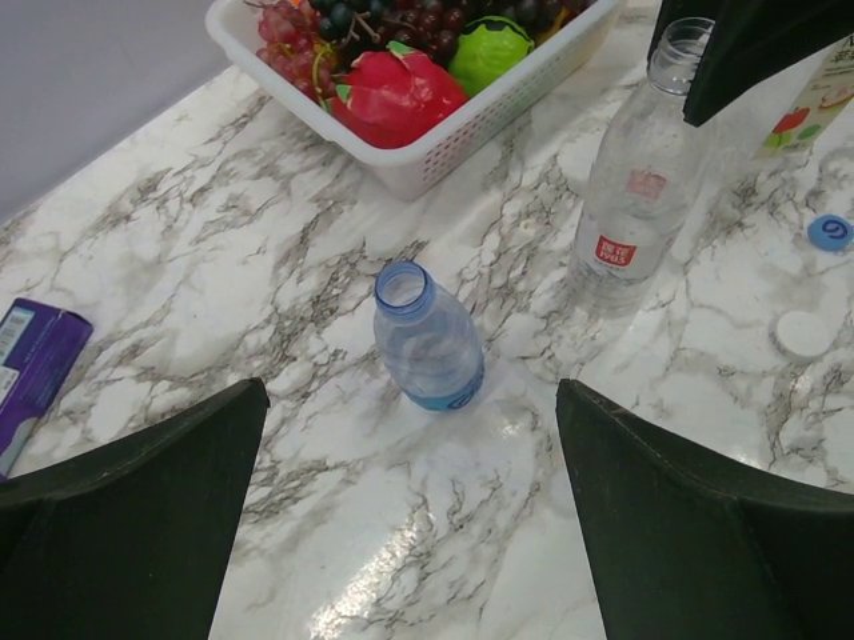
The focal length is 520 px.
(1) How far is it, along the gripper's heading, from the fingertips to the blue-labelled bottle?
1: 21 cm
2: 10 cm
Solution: 2
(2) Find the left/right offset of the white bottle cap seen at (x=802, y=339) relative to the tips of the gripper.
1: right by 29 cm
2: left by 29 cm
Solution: 1
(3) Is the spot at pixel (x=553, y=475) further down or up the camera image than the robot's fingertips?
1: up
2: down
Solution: 2
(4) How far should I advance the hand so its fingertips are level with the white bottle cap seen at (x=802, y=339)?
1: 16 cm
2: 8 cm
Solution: 1
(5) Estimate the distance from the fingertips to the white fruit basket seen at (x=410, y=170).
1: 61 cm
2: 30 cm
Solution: 2
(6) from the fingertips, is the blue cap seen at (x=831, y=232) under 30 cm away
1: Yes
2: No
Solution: 2
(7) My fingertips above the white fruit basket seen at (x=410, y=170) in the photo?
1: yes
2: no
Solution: 2
